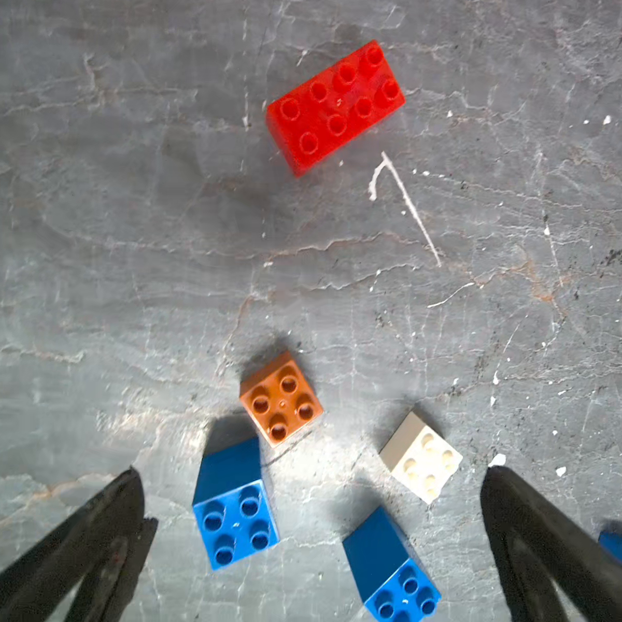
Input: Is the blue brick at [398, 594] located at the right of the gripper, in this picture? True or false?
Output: true
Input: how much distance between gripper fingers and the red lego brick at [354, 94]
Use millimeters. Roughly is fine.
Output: 163 mm
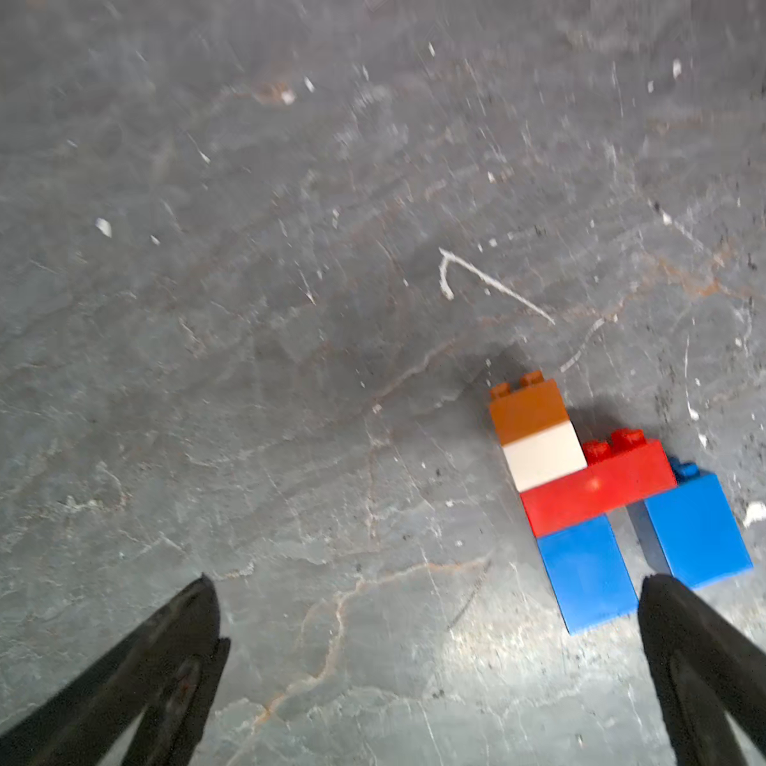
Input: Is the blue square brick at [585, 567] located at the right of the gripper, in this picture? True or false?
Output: true
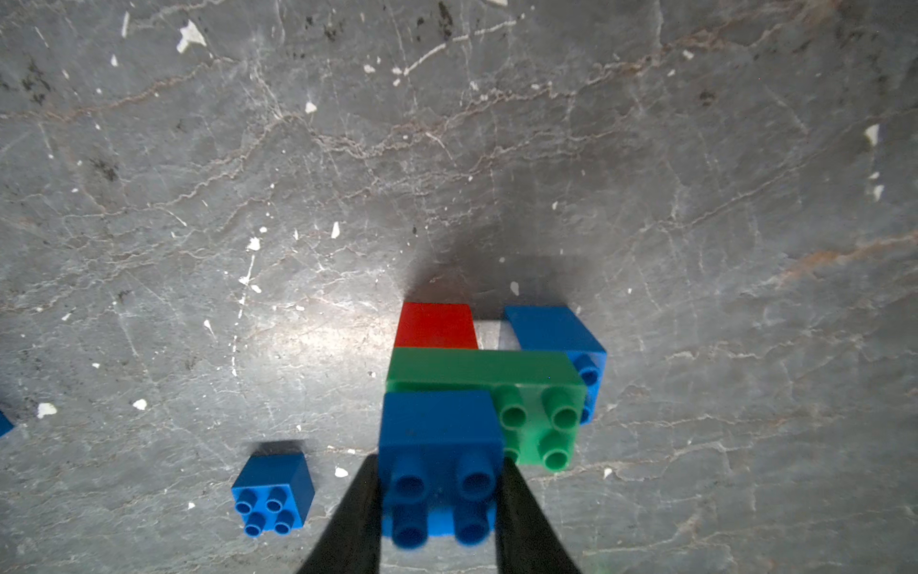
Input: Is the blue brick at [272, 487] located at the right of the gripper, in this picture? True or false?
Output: false
